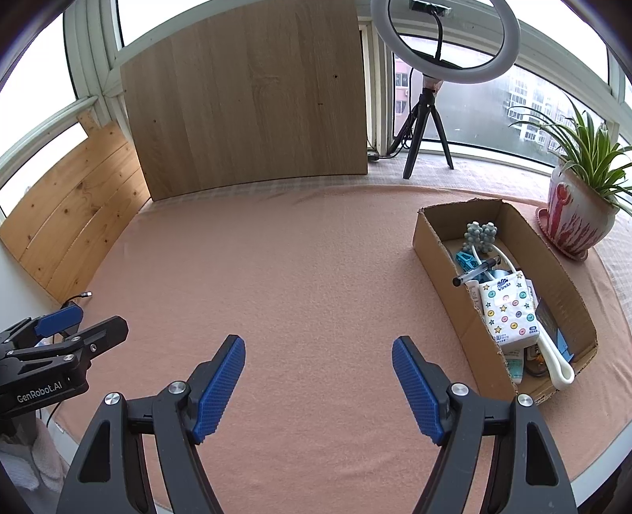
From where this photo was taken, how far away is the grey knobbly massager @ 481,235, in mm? 283mm
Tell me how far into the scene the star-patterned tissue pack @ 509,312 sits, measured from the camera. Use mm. 175mm
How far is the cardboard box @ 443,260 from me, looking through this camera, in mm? 242mm
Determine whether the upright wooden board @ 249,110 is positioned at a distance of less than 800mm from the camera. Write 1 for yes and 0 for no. 1
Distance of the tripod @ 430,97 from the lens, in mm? 373mm
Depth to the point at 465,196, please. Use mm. 406mm
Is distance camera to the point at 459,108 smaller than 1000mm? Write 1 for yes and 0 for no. 1
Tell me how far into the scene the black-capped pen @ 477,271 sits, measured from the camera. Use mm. 216mm
